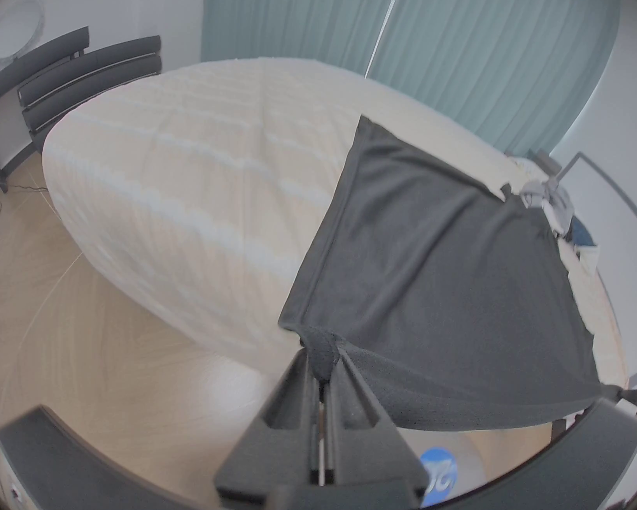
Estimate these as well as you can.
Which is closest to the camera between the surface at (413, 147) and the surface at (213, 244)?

The surface at (213, 244)

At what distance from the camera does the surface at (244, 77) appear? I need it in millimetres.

370 mm

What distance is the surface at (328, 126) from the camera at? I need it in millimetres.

276 mm

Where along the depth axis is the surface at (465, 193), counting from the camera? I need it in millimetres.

269 mm

